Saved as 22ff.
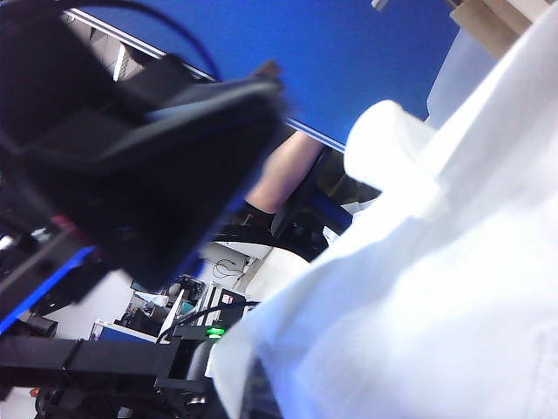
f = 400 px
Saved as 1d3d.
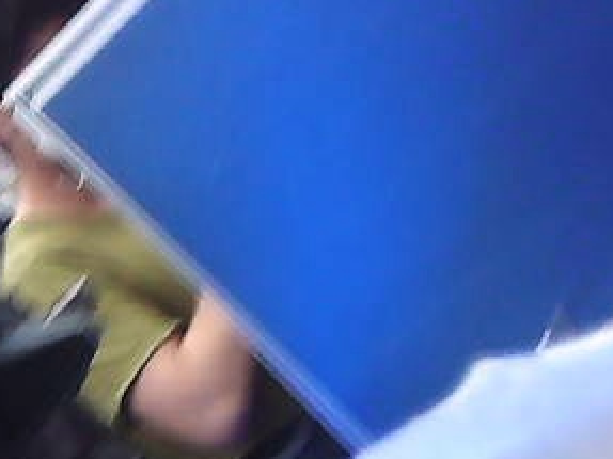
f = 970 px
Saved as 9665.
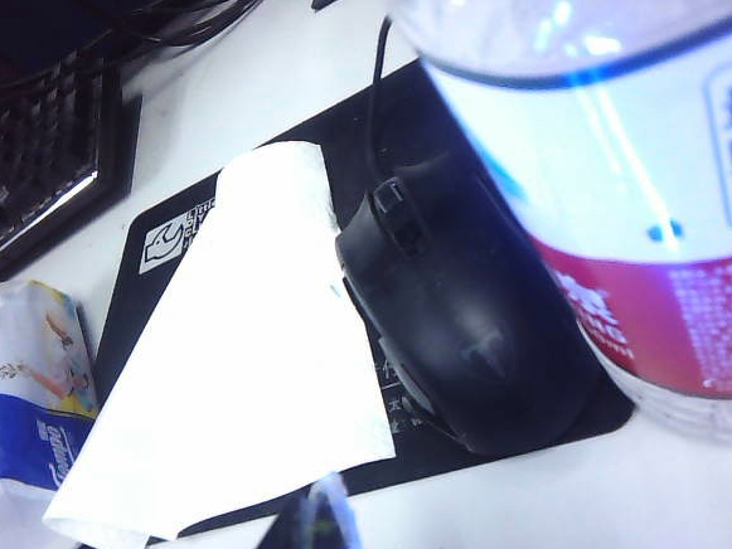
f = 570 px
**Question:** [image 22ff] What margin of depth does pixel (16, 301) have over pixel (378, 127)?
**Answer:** 3.8 centimetres

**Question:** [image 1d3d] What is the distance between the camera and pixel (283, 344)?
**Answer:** 71.5 centimetres

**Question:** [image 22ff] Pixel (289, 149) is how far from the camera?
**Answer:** 74.3 centimetres

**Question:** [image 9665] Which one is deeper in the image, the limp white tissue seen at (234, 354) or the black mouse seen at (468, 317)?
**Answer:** The limp white tissue

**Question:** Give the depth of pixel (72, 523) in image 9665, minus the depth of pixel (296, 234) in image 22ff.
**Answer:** -84.0 centimetres

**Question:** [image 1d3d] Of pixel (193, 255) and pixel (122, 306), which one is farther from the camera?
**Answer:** Pixel (122, 306)

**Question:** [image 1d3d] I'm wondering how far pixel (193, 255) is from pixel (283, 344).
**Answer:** 9.5 centimetres

